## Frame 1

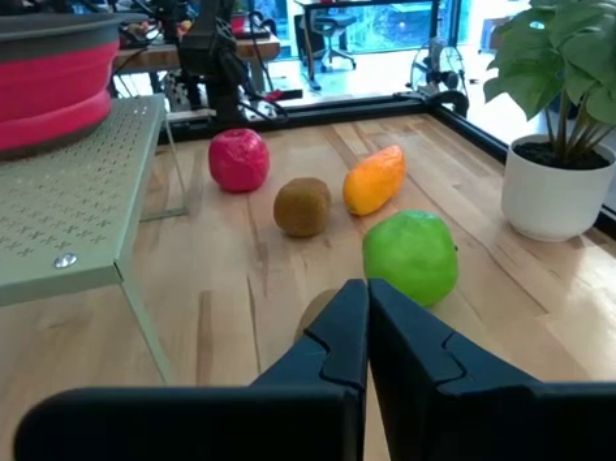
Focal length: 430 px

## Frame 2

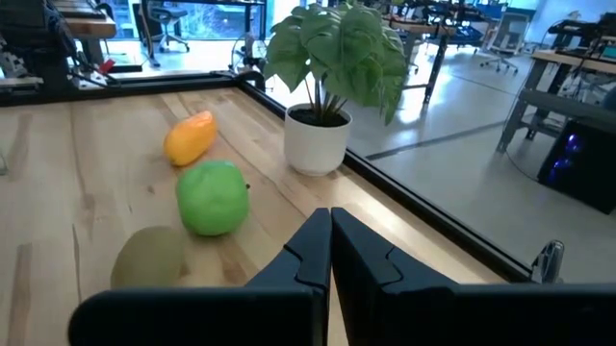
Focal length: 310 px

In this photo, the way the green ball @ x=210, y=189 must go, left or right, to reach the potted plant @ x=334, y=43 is right.
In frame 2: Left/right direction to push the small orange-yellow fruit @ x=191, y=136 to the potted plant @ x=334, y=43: right.
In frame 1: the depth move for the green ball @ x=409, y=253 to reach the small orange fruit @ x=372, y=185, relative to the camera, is farther
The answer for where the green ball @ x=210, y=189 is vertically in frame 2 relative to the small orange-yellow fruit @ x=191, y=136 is down.
